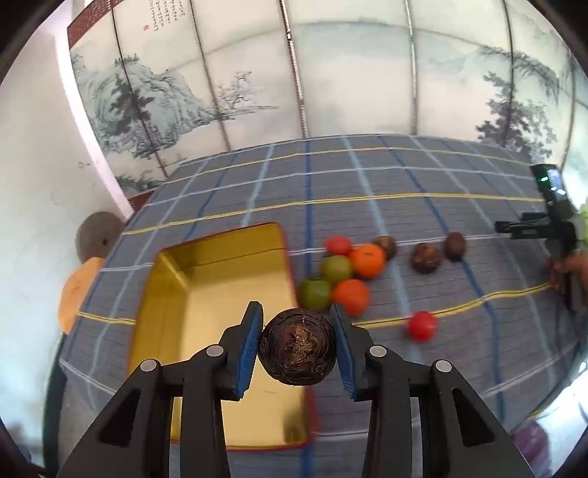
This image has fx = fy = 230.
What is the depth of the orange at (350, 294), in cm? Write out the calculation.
Physical size ~ 3.8 cm
Edge pixels: (337, 284), (367, 307)
Size in pixels = sqrt((367 - 337)**2 + (307 - 284)**2) = 38 px
Depth = focal length * physical size / size in pixels = 230 * 3.8 / 38 = 23.0 cm
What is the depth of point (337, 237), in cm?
26.9
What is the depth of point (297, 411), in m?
0.163
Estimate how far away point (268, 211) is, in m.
0.371
